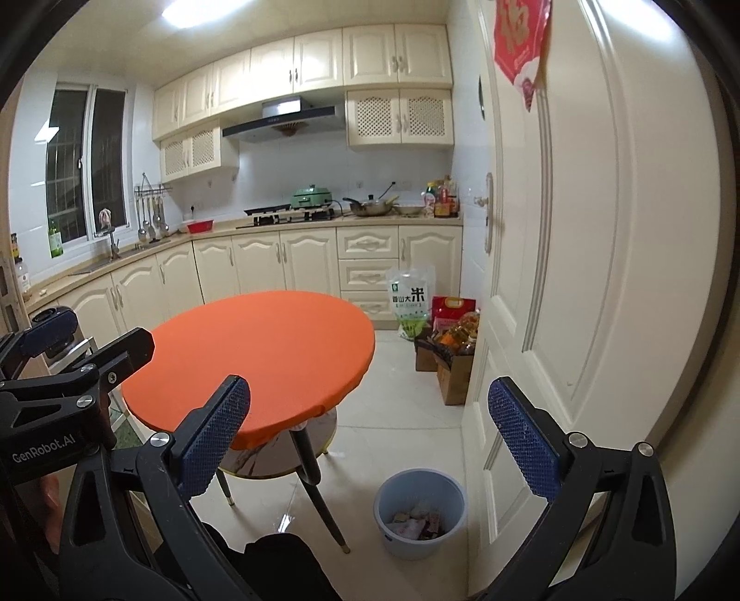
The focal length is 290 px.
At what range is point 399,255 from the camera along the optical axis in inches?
73.03

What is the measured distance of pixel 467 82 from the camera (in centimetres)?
120.1

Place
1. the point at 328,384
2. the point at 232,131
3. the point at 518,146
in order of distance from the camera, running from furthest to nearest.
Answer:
the point at 232,131 > the point at 518,146 > the point at 328,384

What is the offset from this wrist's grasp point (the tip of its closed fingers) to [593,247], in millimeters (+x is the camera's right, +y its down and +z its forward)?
(300, -103, 156)

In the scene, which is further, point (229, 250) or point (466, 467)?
point (229, 250)

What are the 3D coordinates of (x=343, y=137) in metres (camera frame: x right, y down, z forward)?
(-0.186, -1.292, 2.044)

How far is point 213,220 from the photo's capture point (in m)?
2.342

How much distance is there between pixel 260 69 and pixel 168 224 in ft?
5.272

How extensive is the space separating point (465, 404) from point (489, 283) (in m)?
0.570

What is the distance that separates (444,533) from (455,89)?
7.707 ft

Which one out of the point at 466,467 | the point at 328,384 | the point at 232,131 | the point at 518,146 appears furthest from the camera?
the point at 232,131

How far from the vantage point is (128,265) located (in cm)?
128.2

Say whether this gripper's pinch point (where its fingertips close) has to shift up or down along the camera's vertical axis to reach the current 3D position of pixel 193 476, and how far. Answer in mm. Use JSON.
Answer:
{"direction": "down", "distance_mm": 20}

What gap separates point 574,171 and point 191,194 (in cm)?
293.6

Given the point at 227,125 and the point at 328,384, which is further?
the point at 227,125

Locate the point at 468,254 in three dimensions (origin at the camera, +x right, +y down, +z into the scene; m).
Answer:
(0.615, -0.265, 1.634)

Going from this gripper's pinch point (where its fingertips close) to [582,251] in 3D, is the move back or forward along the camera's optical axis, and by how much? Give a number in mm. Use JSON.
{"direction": "forward", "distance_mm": 186}

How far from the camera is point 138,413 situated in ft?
1.049

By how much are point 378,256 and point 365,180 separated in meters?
0.729

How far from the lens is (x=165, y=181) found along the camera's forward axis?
2.001m

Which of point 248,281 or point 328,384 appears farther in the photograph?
point 248,281

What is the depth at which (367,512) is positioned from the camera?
2.609ft

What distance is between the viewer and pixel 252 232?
73.48 inches

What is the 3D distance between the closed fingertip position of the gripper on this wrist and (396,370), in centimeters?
154.3

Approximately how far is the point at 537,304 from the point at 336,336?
406 millimetres

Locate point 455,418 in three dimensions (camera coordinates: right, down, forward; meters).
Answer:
(0.425, 0.572, 1.225)

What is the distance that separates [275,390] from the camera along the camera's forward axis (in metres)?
0.410
